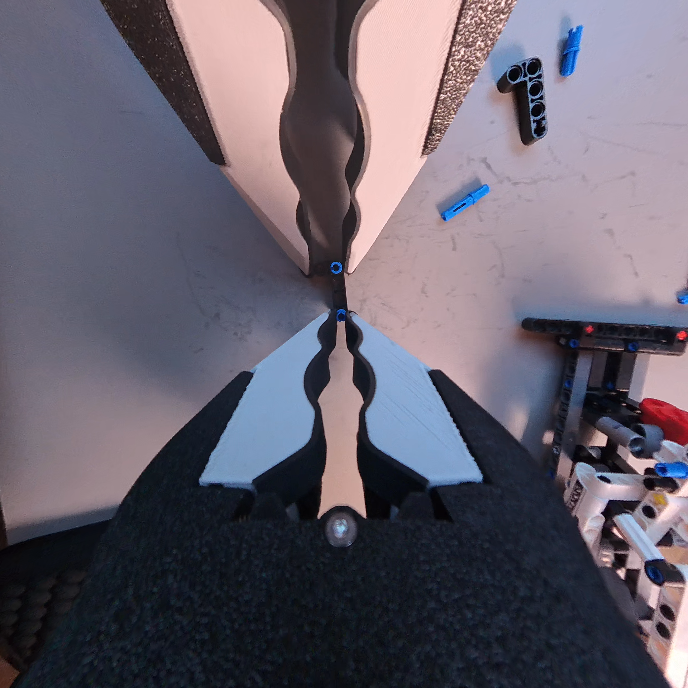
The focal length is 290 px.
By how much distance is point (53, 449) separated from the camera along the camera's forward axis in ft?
0.595

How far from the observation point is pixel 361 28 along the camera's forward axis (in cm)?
6.8

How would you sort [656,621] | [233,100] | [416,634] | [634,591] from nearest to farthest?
[416,634], [233,100], [656,621], [634,591]

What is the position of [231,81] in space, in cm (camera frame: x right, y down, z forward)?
(-2.9, -6.8, 7.4)

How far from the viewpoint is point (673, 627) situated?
0.355 ft

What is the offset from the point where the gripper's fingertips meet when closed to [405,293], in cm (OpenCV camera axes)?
(3.3, -1.3, 0.5)

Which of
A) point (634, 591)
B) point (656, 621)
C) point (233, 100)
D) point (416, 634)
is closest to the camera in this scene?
point (416, 634)

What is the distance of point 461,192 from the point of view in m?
0.144

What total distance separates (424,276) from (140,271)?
15.2 cm

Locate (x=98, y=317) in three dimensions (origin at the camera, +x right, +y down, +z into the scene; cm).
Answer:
(-13.6, -1.5, 16.0)

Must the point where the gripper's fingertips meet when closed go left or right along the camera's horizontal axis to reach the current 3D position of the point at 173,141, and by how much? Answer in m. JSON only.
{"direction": "left", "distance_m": 0.081}

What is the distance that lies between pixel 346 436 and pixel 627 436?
13.3cm

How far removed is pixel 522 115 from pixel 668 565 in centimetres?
19.3

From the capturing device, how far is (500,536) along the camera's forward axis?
0.054 m

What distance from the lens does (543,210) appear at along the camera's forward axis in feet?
0.479

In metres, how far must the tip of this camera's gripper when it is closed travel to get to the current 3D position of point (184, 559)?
0.119

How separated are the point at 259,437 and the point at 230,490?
0.045ft

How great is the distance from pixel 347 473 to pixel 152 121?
216 mm

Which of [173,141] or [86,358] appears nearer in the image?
[173,141]

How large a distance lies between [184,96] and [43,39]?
123mm

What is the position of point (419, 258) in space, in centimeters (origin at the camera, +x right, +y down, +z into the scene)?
(4.0, -4.5, 15.2)

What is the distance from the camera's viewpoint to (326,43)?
128 millimetres

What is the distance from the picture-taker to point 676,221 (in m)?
0.147

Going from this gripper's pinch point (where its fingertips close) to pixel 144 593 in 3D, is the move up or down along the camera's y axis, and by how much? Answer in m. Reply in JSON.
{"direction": "down", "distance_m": 0.053}

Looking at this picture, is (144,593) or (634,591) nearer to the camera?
(144,593)

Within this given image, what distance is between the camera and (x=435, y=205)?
14.6 cm

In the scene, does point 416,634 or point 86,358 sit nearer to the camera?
point 416,634
